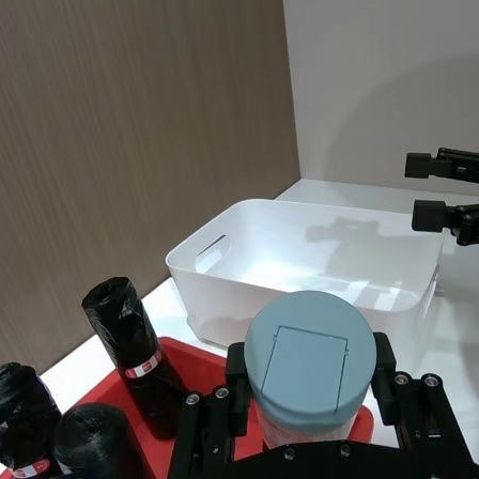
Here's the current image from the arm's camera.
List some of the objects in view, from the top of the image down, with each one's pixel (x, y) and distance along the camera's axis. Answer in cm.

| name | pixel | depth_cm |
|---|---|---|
| white plastic bin | [253, 252] | 65.7 |
| black plastic bag roll | [113, 309] | 34.3 |
| red tray | [200, 370] | 41.6 |
| black plastic bag roll | [92, 441] | 22.2 |

